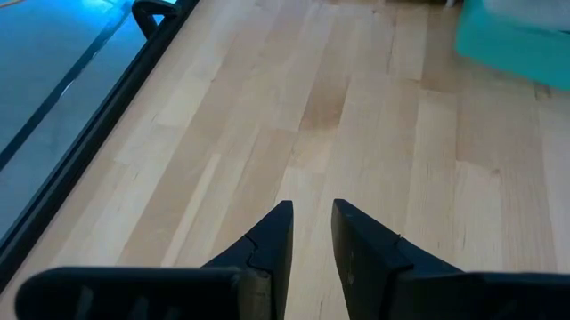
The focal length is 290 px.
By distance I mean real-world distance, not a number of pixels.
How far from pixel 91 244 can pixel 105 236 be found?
1.6 cm

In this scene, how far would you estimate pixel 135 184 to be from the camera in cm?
34.7

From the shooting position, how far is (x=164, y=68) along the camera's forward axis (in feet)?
1.444

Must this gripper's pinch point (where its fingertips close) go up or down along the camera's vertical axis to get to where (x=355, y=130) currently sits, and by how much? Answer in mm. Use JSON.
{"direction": "up", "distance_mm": 61}

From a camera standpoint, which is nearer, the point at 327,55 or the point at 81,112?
the point at 327,55

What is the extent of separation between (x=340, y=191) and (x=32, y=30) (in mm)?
2385

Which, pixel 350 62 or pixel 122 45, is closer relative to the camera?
pixel 350 62

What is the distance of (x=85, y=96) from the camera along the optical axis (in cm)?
158.5

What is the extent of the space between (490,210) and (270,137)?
0.262m

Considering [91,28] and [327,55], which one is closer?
[327,55]

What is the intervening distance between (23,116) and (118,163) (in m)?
1.624

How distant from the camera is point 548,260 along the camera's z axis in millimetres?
283

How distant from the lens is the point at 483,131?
0.357 metres

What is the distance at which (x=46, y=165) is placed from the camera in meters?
1.372

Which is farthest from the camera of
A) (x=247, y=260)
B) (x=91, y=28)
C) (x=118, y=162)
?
(x=91, y=28)

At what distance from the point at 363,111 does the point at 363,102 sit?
1.5 centimetres

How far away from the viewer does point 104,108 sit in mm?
382

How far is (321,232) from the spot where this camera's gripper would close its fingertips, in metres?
0.206

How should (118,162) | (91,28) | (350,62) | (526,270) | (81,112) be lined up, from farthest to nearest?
(91,28)
(81,112)
(350,62)
(118,162)
(526,270)

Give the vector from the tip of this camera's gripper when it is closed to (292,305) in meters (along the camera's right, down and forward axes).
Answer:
(-0.005, 0.118, 0.166)

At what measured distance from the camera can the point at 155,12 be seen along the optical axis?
1.538 feet

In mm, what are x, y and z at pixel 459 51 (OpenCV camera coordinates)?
(239, -156, 398)

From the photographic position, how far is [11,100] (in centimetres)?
153.4

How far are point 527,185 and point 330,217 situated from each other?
8.87 inches

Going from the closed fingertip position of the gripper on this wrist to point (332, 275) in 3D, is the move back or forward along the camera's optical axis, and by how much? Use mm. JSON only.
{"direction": "forward", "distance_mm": 177}

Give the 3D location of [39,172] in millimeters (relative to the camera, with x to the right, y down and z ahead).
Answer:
(-1181, 43, 1358)

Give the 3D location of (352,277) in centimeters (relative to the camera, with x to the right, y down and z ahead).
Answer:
(1.9, 3.3, 8.3)
